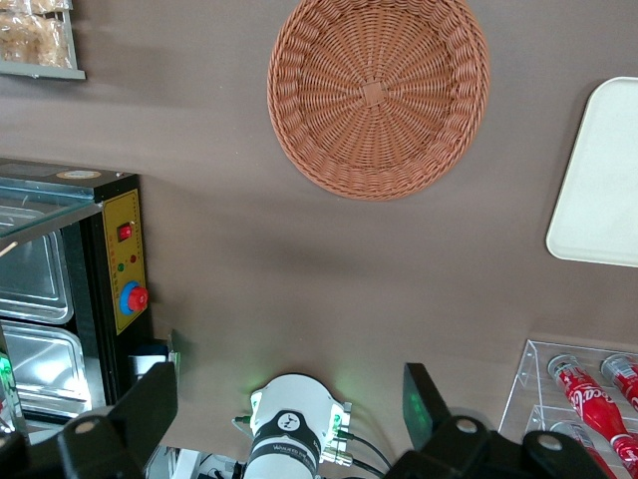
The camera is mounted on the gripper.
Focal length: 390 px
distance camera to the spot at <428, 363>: 71 centimeters.
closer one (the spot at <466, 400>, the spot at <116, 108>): The spot at <116, 108>.
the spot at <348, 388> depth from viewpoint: 76 centimeters.
